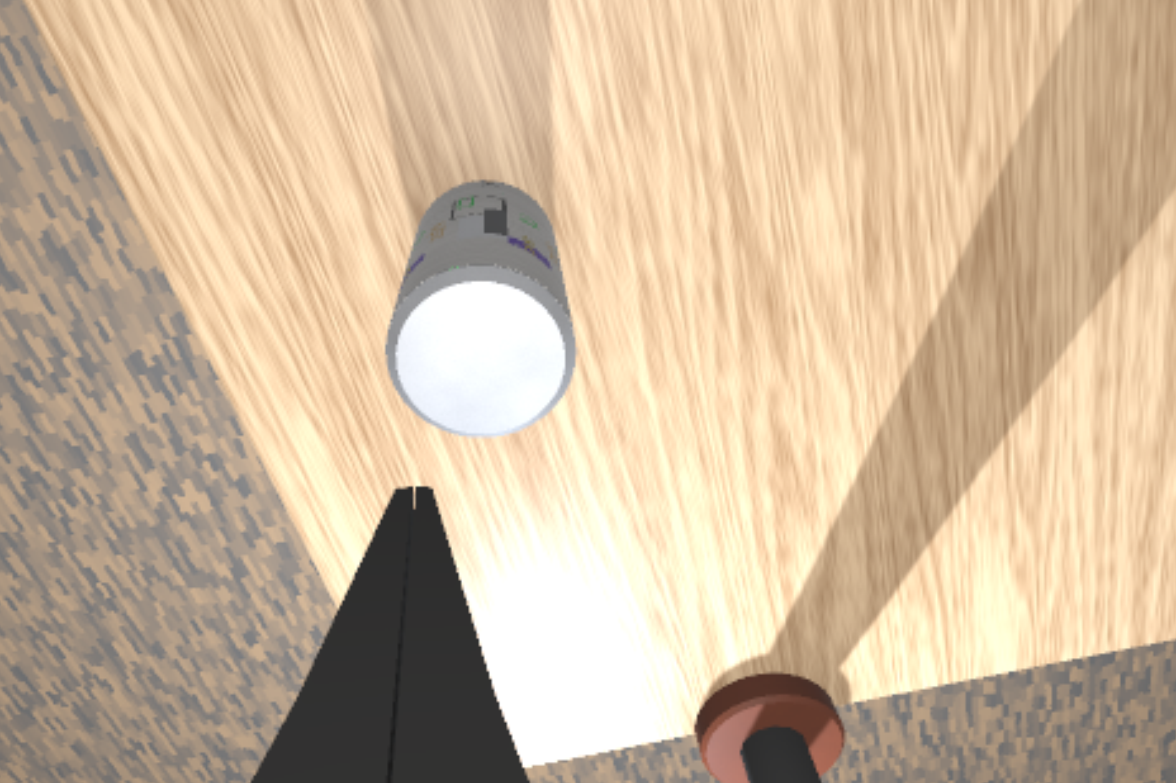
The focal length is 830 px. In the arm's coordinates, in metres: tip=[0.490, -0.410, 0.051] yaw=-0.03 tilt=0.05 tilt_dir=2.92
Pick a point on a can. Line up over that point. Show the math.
Can: at (482, 315)
Going straight down, the gripper lands at: (445, 299)
Gap right in the image ≈ 0.012 m
Gap up in the image ≈ -0.006 m
Image right, in the arm's axes = (cos(yaw), sin(yaw)) = (cos(-0.03), sin(-0.03)) = (1.000, -0.030)
Image up, in the arm's axes = (-sin(yaw), cos(yaw)) = (0.030, 1.000)
Move = gap right × image right + gap up × image up = 0.012 × (1.000, -0.030) + (-0.006) × (0.030, 1.000) = (0.012, -0.006) m
New position = tip + move = (0.490, -0.410) + (0.012, -0.006) = (0.502, -0.416) m
Distance to move = √(0.012² + (-0.006)²) = 0.013 m
Lined up before moving (within 0.02 m)? 0.013 < 0.02, so yes
